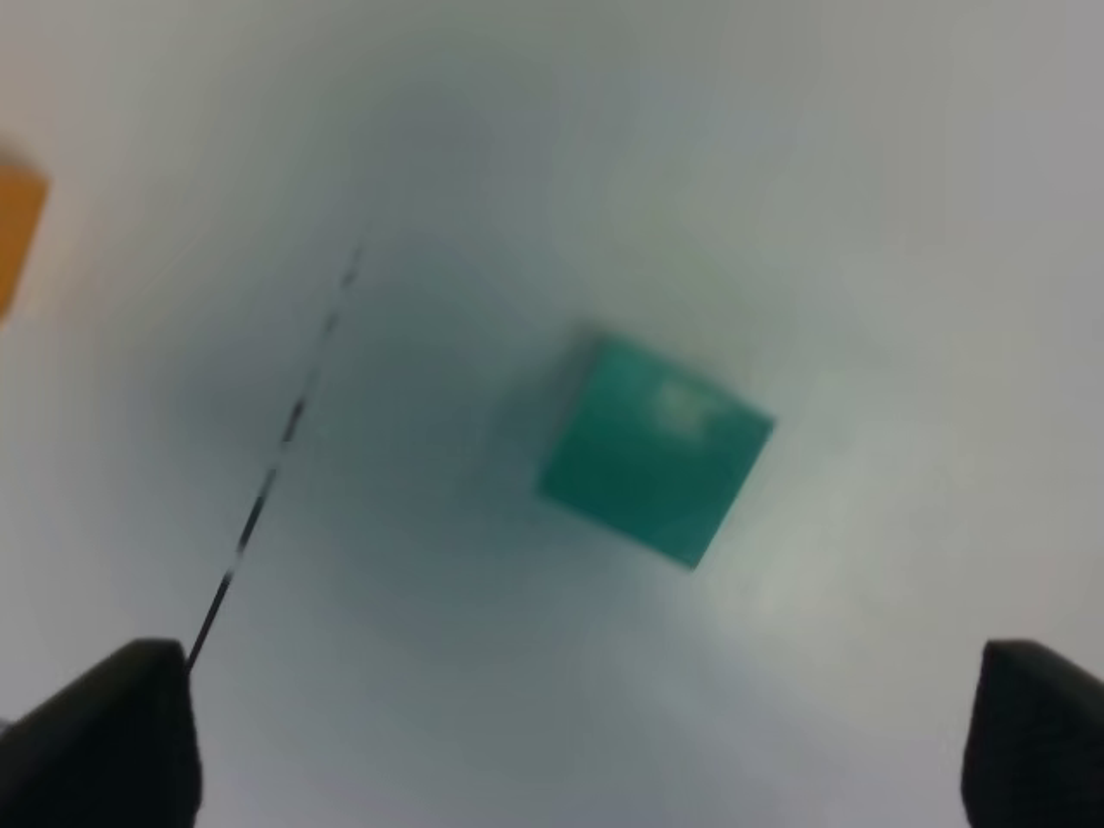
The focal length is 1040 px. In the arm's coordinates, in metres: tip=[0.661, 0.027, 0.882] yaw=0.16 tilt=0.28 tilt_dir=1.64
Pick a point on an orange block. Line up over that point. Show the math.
Orange block: pixel (25, 188)
Spot straight below the gripper: (561, 482)
Gap right in the picture ≈ -0.127 m
Gap up in the picture ≈ 0.070 m
Picture right, in the arm's axes = (cos(yaw), sin(yaw)) = (cos(0.16), sin(0.16)) = (0.987, 0.159)
Picture up, in the arm's axes = (-sin(yaw), cos(yaw)) = (-0.159, 0.987)
Move = gap right · picture right + gap up · picture up = -0.127 · (0.987, 0.159) + 0.070 · (-0.159, 0.987) = (-0.136, 0.049) m
New position = tip + move = (0.661, 0.027) + (-0.136, 0.049) = (0.525, 0.076) m
Length of the move = √((-0.136)² + 0.049²) = 0.145 m
Lined up to begin with (within 0.02 m)? 0.145 ≥ 0.02, so no
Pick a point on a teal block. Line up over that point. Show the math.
Teal block: pixel (658, 449)
Spot straight below the gripper: (561, 482)
Gap right in the picture ≈ 0.022 m
Gap up in the picture ≈ 0.008 m
Picture right, in the arm's axes = (cos(yaw), sin(yaw)) = (cos(0.16), sin(0.16)) = (0.987, 0.159)
Picture up, in the arm's axes = (-sin(yaw), cos(yaw)) = (-0.159, 0.987)
Move = gap right · picture right + gap up · picture up = 0.022 · (0.987, 0.159) + 0.008 · (-0.159, 0.987) = (0.020, 0.011) m
New position = tip + move = (0.661, 0.027) + (0.020, 0.011) = (0.681, 0.038) m
Length of the move = √(0.020² + 0.011²) = 0.023 m
Lined up to begin with (within 0.02 m)? 0.023 ≥ 0.02, so no
